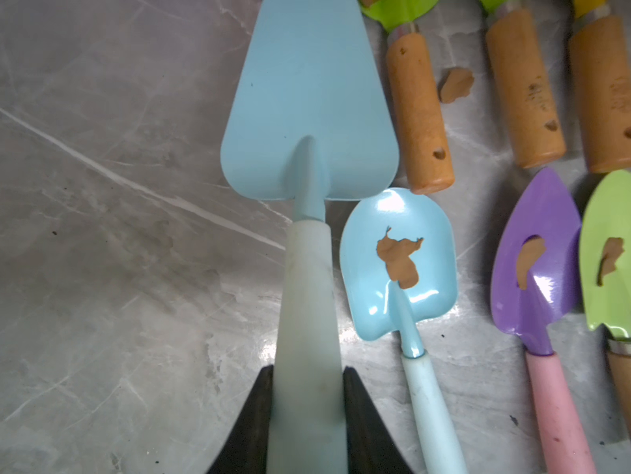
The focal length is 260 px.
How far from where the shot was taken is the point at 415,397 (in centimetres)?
17.1

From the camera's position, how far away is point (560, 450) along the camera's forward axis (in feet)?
0.57

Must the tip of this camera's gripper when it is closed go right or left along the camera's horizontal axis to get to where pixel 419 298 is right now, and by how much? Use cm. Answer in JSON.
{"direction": "right", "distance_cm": 7.1}

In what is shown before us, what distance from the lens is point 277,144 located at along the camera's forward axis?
4.43 inches

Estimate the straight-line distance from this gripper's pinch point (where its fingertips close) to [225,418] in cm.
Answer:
11.7

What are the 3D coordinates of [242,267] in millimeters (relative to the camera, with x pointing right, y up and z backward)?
(-47, -18, -167)

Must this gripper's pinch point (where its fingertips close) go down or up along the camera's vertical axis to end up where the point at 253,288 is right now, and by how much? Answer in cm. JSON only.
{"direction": "up", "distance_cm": 1.9}

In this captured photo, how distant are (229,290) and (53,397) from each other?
0.424ft

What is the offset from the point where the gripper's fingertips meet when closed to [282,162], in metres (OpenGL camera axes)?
(-0.011, 0.079, -0.017)

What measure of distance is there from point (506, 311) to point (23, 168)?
313 millimetres

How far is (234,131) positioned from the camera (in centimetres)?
10.9

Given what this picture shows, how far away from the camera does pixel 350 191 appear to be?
115 mm

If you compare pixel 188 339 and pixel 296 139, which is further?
pixel 188 339

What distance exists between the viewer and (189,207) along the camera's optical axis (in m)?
0.16

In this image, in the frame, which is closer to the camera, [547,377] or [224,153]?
[224,153]

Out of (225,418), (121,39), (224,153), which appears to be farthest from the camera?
(225,418)

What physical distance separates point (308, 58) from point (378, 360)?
172 millimetres

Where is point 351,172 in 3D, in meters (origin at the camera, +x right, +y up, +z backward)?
(0.015, 0.026, -0.114)

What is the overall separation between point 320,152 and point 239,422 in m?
0.09

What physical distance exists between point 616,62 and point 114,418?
36.1cm

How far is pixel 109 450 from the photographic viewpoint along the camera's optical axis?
170mm

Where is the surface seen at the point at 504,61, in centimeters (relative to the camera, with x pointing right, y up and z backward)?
(10.7, 9.3, -15.3)

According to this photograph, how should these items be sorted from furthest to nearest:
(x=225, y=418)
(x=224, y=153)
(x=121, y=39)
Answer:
(x=225, y=418)
(x=121, y=39)
(x=224, y=153)

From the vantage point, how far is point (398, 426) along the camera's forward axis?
0.619ft

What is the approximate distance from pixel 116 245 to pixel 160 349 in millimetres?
67

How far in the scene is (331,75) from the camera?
11.3 centimetres
